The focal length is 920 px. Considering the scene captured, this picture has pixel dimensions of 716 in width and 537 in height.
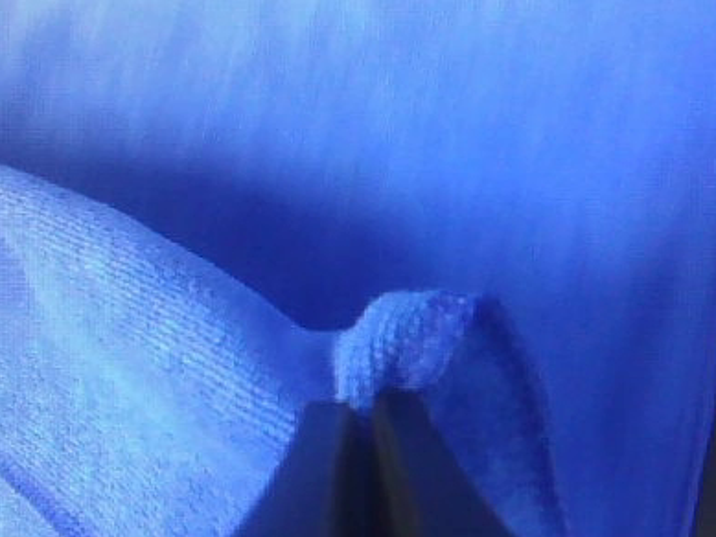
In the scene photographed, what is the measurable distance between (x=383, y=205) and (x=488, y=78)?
0.037 m

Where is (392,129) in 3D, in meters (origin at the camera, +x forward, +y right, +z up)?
(0.211, 0.008, 0.032)

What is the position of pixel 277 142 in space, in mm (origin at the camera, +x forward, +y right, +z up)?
(222, -20, 31)

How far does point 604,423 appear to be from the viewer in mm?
197

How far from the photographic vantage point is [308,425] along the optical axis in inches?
4.24

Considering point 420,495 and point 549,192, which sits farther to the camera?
point 549,192

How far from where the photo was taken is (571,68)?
0.195 m

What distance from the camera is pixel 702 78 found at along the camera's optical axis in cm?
18.6

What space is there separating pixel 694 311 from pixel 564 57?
0.059 metres

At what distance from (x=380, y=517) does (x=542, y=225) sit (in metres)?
0.114

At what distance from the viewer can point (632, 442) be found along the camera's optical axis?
0.644 ft

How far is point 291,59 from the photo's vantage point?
8.64 inches

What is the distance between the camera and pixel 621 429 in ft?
0.645

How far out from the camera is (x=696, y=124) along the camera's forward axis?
0.187 m

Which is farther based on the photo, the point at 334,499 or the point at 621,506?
the point at 621,506

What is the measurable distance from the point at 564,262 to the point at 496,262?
0.049ft

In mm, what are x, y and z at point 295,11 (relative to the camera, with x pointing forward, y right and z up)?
(218, -15, 62)

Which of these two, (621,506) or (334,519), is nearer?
(334,519)

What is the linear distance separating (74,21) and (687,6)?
0.153m

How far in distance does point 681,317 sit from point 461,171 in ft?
0.182

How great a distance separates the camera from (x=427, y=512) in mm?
88
